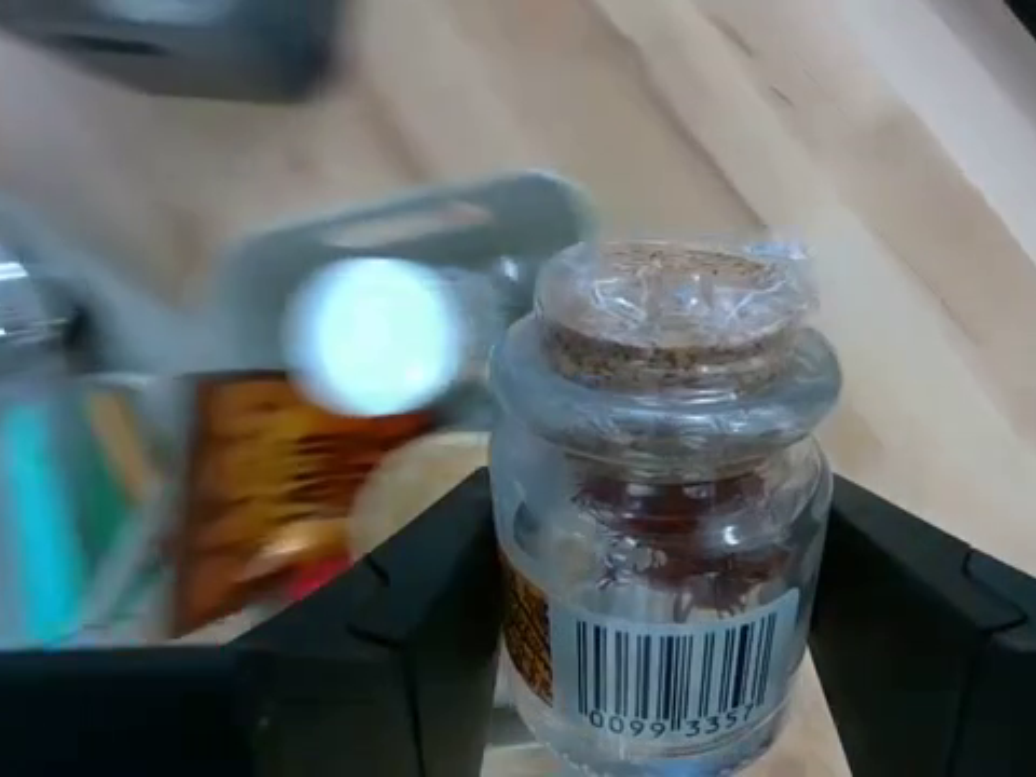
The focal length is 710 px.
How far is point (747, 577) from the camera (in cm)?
7.5
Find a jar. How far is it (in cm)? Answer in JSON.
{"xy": [665, 370], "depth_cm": 7.0}
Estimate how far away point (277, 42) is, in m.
0.29
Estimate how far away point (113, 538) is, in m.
0.30
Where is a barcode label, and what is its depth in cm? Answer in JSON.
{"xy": [678, 680], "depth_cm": 7.6}
